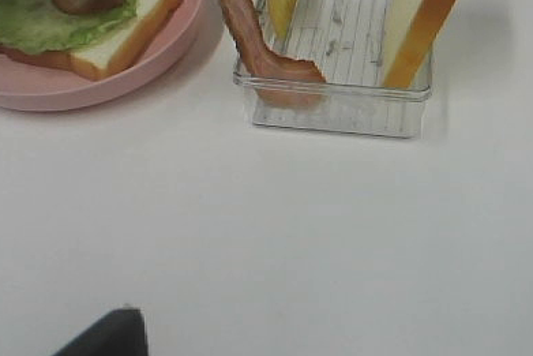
Q: What's the left-right separation from the fingertips to the bacon strip at pixel (262, 63)? Roughly is fine. Use a full sentence.
A: Seen from the wrist camera, the bacon strip at pixel (262, 63) is offset from the fingertips by 5 centimetres left.
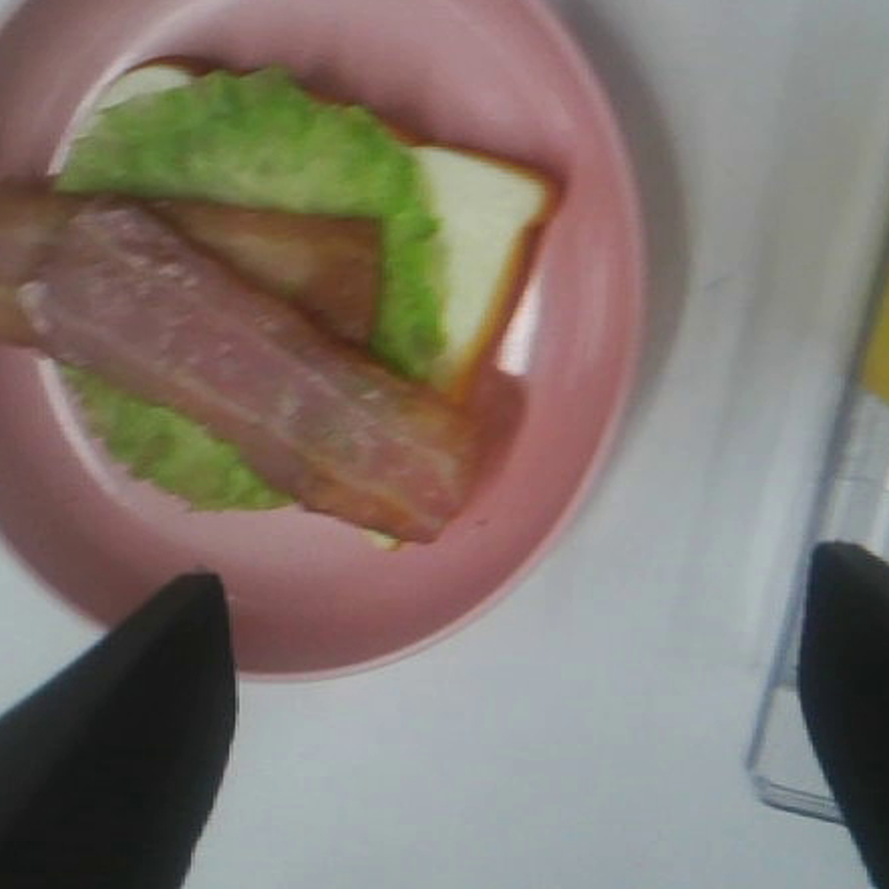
Q: What's the left-right separation from the fingertips to the plate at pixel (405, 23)? Roughly is fine. Use a full sentence.
A: Seen from the wrist camera, the plate is offset from the fingertips by 2 centimetres left.
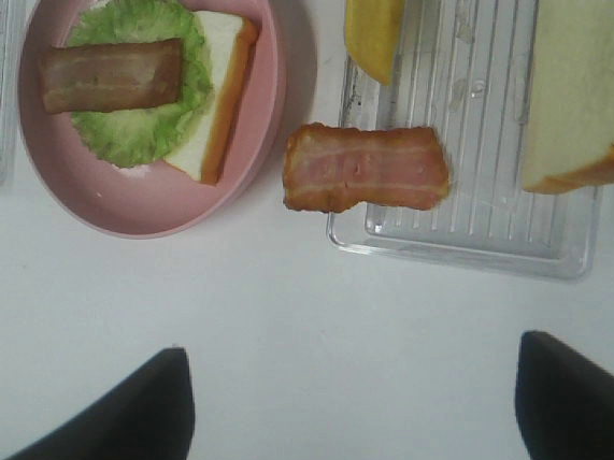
Q: What's the left-right separation from the fingertips to the plate at pixel (146, 201)? Roughly is fine. Use a full sentence.
A: Seen from the wrist camera, the plate at pixel (146, 201) is offset from the fingertips by 13 centimetres left.
